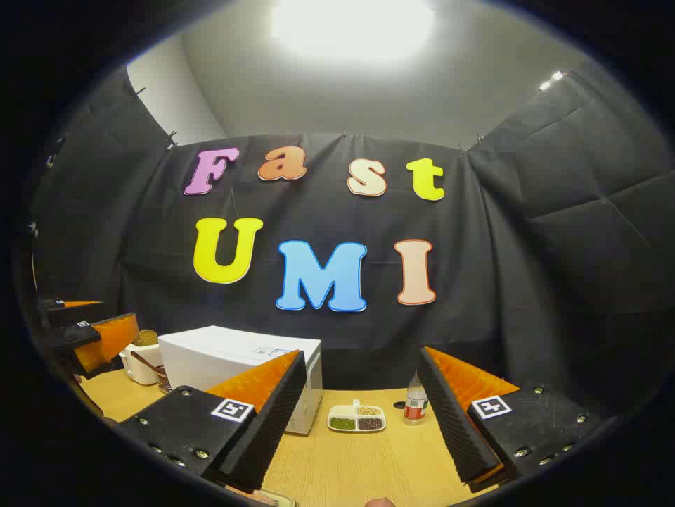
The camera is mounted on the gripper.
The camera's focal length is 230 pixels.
How far are point 520,254 and the small bottle at 413,403 from each other (millimetres)? Leave out the unit.
Answer: 624
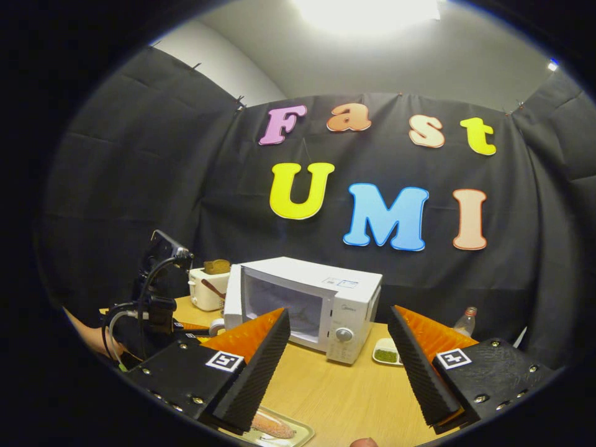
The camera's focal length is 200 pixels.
How far are point 270,307 and the microwave at 336,292 from each other (millimetres)? Leave out the unit.
Answer: 345
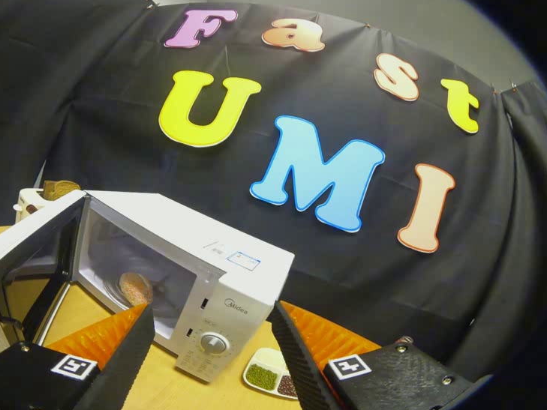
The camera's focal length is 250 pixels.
How far are the microwave at 190,255 and point 209,216 from each other (millimetres)? Leave out the unit.
Answer: 438
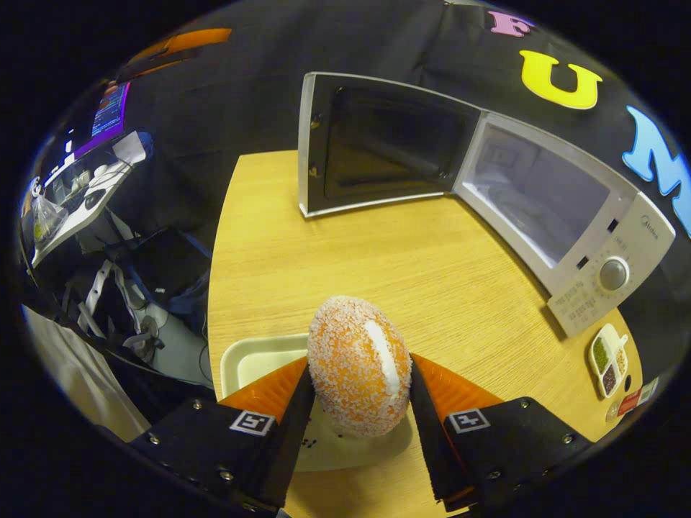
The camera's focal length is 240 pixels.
How far are the wooden table at 401,266 and the open microwave at 545,208 from each other (millimetres)? Leave out the unit.
Answer: 338
